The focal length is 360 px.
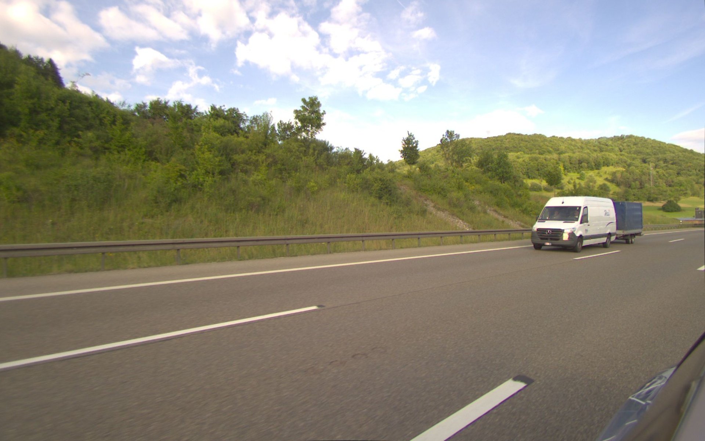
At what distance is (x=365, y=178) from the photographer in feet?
98.1

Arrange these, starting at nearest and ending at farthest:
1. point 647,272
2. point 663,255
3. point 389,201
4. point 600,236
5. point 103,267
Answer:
point 647,272
point 103,267
point 663,255
point 600,236
point 389,201

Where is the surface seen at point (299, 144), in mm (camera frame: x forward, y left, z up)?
(31838, 4213, 6003)

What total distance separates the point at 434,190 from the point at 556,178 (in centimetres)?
3597

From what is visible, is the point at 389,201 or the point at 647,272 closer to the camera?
the point at 647,272

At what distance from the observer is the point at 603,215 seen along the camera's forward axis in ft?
60.0

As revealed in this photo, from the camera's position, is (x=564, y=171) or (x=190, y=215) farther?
(x=564, y=171)

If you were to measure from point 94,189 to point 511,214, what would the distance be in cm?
3602

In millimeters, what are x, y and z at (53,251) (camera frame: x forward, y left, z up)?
(9505, 7691, -887)

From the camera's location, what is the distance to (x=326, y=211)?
22973mm

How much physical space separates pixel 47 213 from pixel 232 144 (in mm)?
13204

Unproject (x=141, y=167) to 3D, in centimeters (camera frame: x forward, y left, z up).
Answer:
(2088, 1181, 269)

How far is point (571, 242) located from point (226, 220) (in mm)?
15996

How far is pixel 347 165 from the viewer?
1238 inches

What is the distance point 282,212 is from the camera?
20.8 m

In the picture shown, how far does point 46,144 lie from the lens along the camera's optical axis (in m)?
20.1

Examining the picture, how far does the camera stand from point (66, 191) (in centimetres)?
1562

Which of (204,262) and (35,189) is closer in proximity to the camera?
(204,262)

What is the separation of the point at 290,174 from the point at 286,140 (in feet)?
8.07

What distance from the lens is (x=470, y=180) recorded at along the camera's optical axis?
4562 centimetres

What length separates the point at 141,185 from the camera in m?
18.8

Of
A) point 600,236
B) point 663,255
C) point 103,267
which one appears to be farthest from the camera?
point 600,236

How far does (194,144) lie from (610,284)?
22.8 meters
